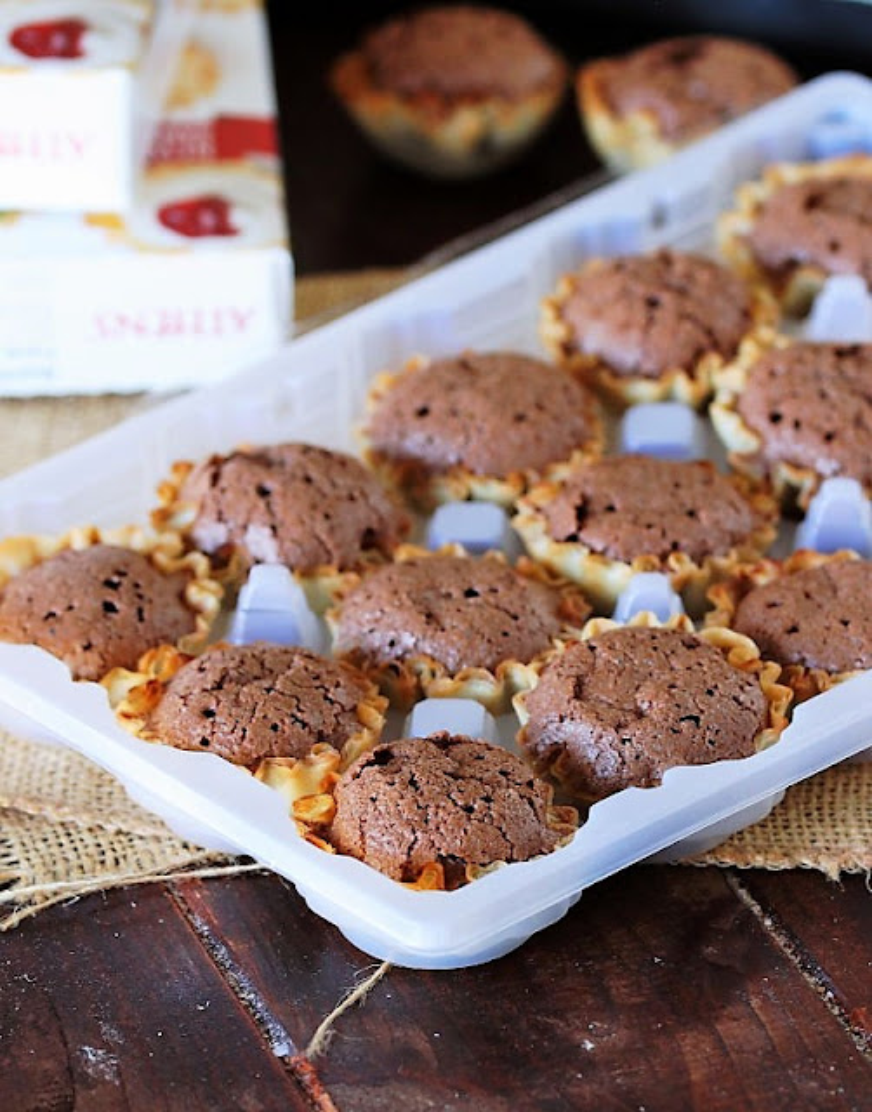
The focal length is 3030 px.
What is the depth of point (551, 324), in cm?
63.6
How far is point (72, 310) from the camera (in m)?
0.662
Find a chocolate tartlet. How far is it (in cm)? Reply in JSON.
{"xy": [648, 706], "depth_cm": 51.2}
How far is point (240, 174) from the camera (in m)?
0.680
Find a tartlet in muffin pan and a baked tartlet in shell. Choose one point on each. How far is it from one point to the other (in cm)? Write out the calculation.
Tartlet in muffin pan: at (256, 713), depth ≈ 51.3 cm
Baked tartlet in shell: at (270, 772), depth ≈ 50.3 cm
Offset across the image ≈ 1.0 cm
Depth offset = 51.3 - 50.3 = 1.0 cm
Straight-line distance = √(offset across the image² + depth offset²) = √(1.0² + 1.0²) = 1.4 cm
